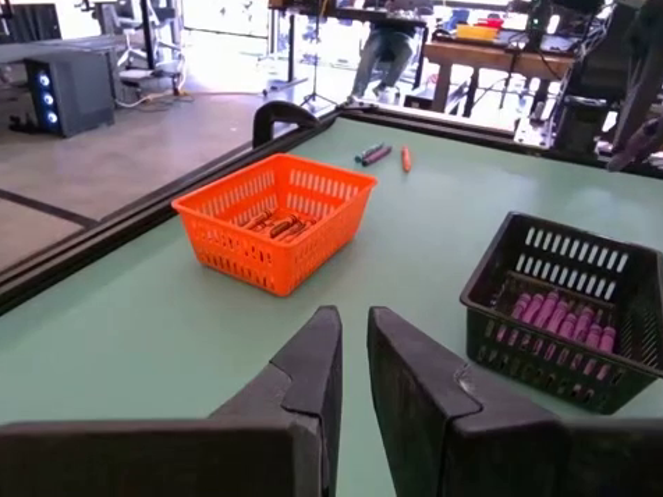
### How far into the scene is the purple crayon at pixel [550, 302], counting from the camera? (Unit: mm) A rough figure will do. Leave out the unit.
349

### How much distance lies between the purple crayon at pixel [550, 302] and the orange bin at pixel [287, 184], point to point? (Unit: mm) A rough figure will do. Leave out the unit.
268

### Would you mind estimating how wide the orange bin at pixel [287, 184] is? (Unit: mm) A rough figure will do. Leave out the unit.
171

### Tell me the distance between the camera and the orange bin at pixel [287, 184]. (Unit: mm) A rough figure will do. Leave out the unit.
473

